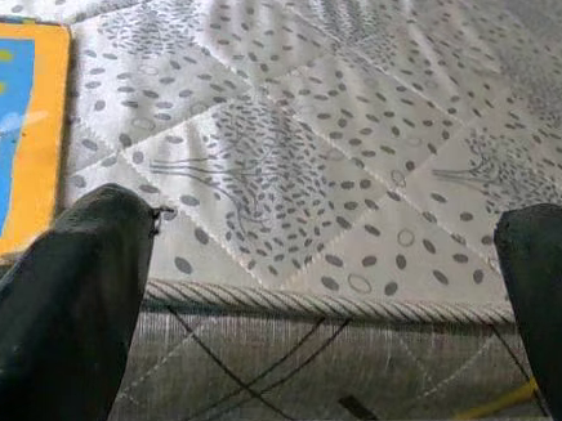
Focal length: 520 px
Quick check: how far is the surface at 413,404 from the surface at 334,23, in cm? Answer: 26.6
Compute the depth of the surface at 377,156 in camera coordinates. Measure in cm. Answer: 29.3
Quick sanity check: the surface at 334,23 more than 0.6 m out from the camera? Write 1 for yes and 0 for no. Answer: 0
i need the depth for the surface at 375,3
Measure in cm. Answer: 42.6
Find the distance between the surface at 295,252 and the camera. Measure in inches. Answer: 9.2
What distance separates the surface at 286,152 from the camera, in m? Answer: 0.274
